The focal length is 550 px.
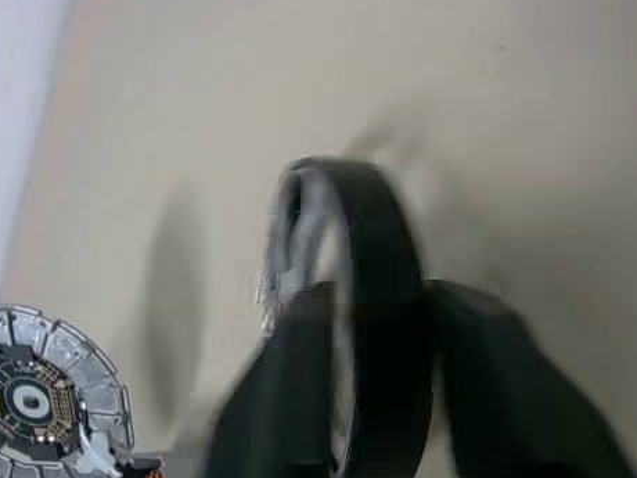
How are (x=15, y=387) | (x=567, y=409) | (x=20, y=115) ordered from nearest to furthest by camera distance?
(x=567, y=409), (x=15, y=387), (x=20, y=115)

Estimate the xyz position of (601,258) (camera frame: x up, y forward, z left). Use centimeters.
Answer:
(-0.4, 9.6, -5.1)

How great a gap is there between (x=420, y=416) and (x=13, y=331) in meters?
0.168

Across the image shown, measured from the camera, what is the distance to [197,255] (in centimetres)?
23.9

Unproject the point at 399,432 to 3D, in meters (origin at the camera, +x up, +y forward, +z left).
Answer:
(-0.030, 0.084, -0.013)

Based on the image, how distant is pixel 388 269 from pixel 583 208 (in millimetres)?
43

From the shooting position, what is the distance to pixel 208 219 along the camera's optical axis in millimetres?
233

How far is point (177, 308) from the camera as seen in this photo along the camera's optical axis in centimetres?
25.1

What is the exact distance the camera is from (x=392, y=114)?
0.484 feet

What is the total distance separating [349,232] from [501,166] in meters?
0.047

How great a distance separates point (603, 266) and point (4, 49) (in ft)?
2.255

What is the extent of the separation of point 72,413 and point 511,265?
17.1cm

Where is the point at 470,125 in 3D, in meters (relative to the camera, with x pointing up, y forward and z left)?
(0.026, 0.125, -0.035)

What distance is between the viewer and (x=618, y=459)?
65mm

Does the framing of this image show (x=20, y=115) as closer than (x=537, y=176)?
No

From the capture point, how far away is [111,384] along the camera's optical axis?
0.669 feet

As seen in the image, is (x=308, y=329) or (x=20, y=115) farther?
(x=20, y=115)

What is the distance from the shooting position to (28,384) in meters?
0.200

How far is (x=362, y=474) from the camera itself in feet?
0.279

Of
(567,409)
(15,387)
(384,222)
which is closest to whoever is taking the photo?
(567,409)

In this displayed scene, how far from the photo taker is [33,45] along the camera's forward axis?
2.008 feet
